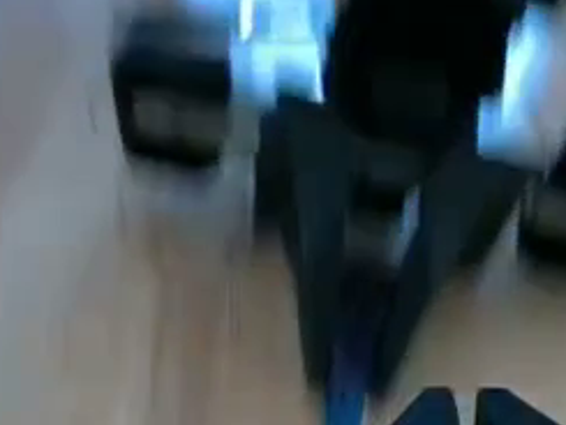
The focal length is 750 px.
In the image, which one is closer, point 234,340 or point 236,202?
point 234,340

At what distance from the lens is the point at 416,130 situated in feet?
0.762

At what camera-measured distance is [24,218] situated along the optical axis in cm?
27.5

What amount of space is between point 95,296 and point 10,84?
15.0 cm

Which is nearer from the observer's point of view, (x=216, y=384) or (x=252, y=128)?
(x=216, y=384)

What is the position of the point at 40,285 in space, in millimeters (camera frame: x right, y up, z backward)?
(-76, -24, -247)

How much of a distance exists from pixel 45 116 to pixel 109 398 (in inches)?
6.45

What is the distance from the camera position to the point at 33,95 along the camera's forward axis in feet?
1.153

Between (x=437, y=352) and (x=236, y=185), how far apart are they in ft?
0.372

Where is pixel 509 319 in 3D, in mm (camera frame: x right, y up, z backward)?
(85, -40, -269)

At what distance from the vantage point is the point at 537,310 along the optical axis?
27.6 centimetres

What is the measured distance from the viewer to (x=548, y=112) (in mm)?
437

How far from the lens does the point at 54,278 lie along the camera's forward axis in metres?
0.250

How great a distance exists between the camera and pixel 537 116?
429mm

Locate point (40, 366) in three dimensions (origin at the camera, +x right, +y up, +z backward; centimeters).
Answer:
(-6.8, -4.4, -21.8)

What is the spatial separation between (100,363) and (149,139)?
0.088 m

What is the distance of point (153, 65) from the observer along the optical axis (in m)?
0.259

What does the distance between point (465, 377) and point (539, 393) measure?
0.085ft

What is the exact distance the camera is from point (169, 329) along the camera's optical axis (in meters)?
0.238
